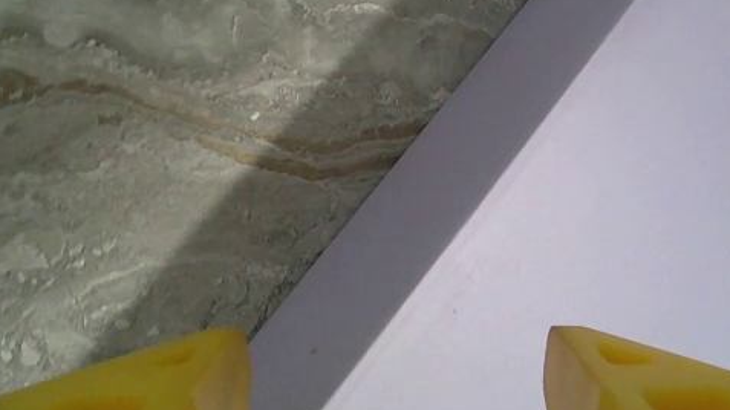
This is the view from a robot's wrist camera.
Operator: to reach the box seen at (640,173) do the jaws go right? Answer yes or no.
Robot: yes
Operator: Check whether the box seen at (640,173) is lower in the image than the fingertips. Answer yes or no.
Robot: no
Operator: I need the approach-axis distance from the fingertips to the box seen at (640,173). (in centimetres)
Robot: 5.4 cm
